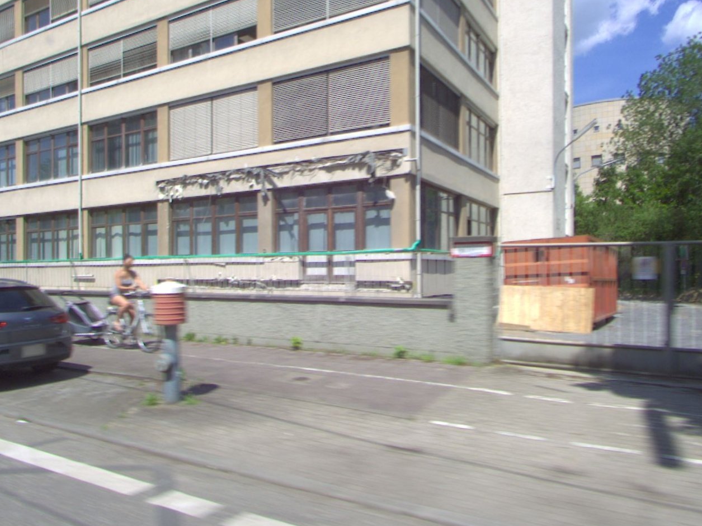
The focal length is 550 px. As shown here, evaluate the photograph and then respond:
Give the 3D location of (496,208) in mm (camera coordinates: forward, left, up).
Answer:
(29109, -7539, 2708)

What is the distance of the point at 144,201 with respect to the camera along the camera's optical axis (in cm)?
2535

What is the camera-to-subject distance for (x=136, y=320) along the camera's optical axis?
9.75 m

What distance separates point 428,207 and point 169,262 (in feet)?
38.2

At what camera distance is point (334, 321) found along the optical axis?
31.8 ft

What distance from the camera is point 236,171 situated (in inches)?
883

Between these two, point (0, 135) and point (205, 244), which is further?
point (0, 135)

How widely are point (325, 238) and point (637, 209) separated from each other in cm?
3300

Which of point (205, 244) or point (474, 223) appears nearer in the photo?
point (205, 244)

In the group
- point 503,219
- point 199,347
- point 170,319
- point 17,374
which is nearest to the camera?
point 170,319

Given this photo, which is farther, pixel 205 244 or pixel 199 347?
pixel 205 244

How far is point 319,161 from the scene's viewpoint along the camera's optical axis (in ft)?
67.4

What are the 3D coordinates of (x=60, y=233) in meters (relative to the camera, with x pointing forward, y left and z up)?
(29.25, 15.88, 1.53)

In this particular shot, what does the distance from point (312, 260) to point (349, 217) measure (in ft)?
6.93

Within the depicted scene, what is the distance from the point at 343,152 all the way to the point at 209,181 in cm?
652

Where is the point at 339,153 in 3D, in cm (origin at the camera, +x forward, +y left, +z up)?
(2012, 44, 384)

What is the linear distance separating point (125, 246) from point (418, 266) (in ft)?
49.6

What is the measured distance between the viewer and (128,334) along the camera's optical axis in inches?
406

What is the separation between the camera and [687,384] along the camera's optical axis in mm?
7459

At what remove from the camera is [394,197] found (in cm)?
1902

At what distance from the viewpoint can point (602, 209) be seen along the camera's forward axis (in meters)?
46.4

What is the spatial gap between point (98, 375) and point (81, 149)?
22748 mm

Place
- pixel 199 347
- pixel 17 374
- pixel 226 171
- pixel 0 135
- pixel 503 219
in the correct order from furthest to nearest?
1. pixel 0 135
2. pixel 503 219
3. pixel 226 171
4. pixel 199 347
5. pixel 17 374
